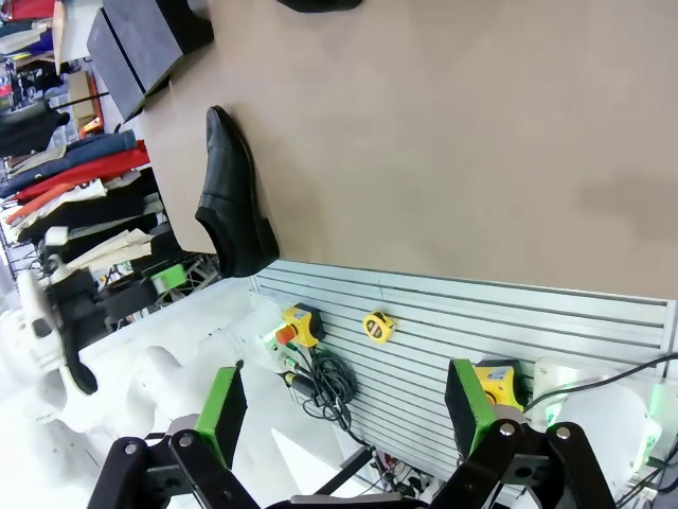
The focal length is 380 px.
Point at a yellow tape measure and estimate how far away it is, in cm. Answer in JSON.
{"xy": [377, 323], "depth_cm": 70.7}
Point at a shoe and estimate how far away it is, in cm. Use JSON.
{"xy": [241, 233], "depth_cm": 56.9}
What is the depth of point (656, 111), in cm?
18.9
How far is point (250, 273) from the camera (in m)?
0.60
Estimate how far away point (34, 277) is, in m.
0.34
